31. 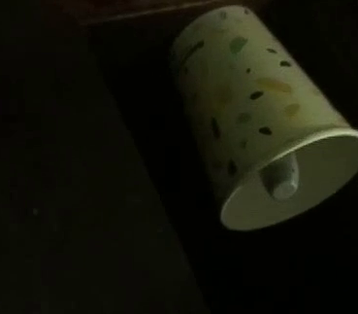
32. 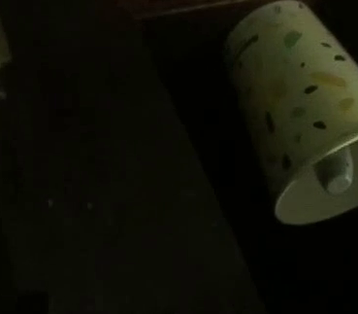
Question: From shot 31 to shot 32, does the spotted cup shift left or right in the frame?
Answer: right

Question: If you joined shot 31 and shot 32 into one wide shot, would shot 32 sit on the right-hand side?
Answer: no

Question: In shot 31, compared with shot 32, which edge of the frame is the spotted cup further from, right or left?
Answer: right

